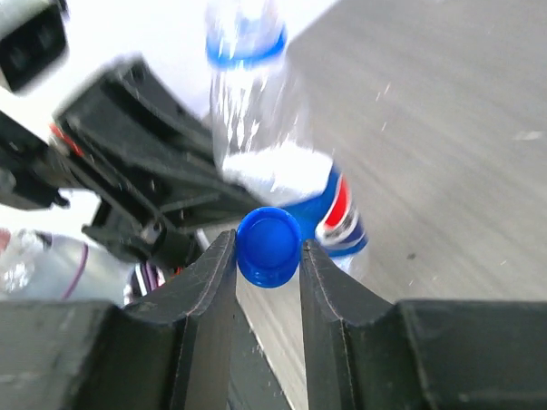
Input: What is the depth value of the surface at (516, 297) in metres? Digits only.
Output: 0.312
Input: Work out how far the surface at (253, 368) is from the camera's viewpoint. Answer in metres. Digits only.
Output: 0.393
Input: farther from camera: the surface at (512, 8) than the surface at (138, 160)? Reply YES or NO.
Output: YES.
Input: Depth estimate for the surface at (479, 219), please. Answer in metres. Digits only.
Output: 0.356
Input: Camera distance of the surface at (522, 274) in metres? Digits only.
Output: 0.318
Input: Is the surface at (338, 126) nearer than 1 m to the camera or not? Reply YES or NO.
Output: YES.
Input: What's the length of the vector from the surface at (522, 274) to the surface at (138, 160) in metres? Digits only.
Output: 0.336
